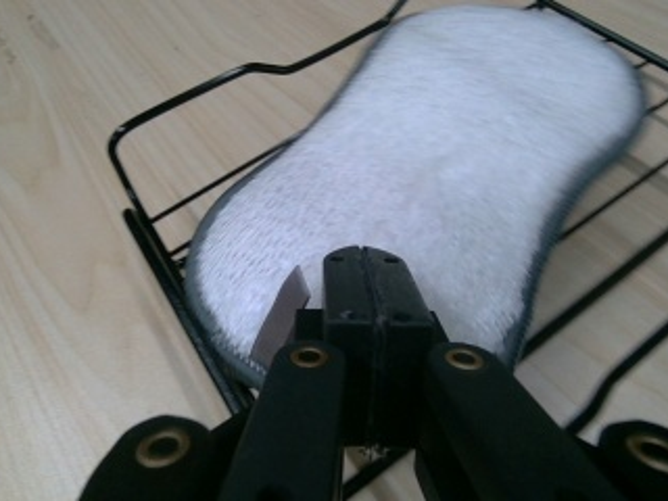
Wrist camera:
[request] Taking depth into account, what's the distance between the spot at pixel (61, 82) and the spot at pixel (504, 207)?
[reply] 10 in
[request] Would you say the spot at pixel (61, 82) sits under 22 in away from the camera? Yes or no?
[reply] Yes
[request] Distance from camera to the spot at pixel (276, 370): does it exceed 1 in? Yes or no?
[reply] Yes
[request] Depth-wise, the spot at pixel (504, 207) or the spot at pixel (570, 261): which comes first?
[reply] The spot at pixel (504, 207)
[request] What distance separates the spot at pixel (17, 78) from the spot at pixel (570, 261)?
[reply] 12 in
